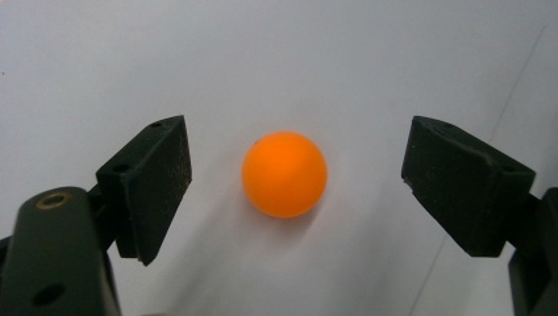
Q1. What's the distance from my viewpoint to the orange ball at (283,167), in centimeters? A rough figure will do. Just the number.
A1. 12

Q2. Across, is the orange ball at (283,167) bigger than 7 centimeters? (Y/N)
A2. N

